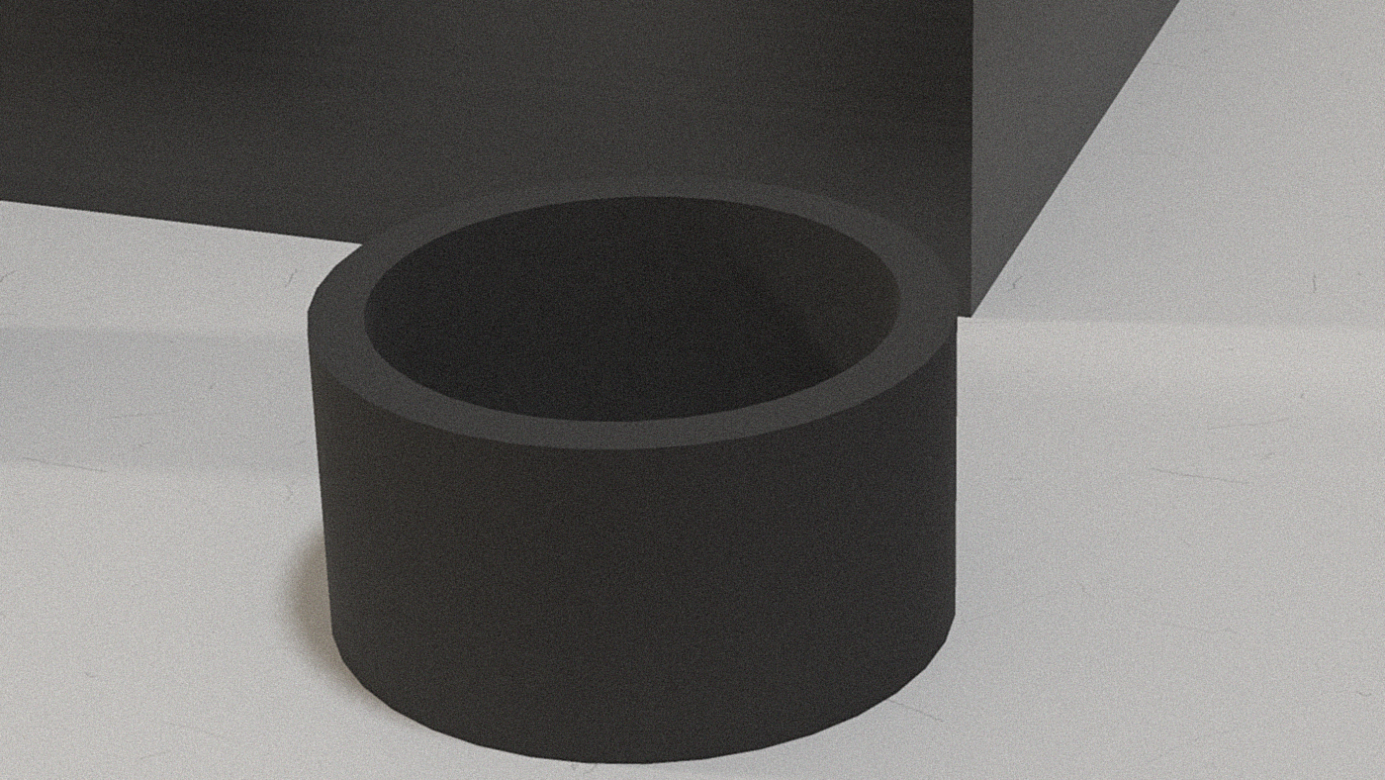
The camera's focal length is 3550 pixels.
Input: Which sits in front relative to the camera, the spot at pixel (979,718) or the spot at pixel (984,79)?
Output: the spot at pixel (979,718)
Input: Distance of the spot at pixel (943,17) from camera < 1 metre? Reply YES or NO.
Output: YES
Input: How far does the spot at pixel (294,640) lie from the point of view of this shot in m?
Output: roughly 0.514 metres
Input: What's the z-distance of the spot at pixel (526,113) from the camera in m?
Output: roughly 0.619 metres
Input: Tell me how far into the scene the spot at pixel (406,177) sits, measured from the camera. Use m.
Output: roughly 0.633 metres
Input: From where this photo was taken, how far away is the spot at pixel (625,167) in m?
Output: roughly 0.617 metres
